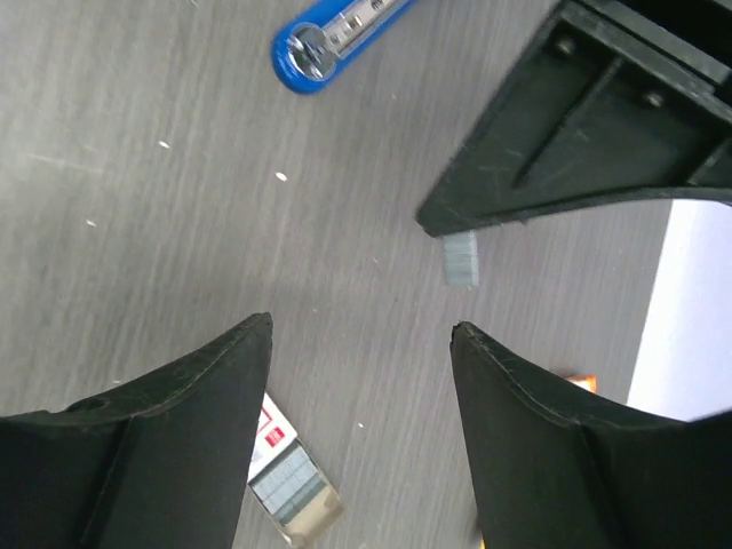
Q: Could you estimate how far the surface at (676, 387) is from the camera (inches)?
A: Approximately 21.2 in
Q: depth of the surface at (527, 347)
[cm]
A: Approximately 41.0 cm
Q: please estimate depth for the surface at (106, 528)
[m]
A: Approximately 0.063 m
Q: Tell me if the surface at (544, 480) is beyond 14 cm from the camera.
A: Nope
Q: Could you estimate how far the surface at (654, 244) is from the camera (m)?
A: Approximately 0.538 m
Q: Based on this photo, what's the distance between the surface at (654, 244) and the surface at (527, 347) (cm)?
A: Approximately 26.0 cm
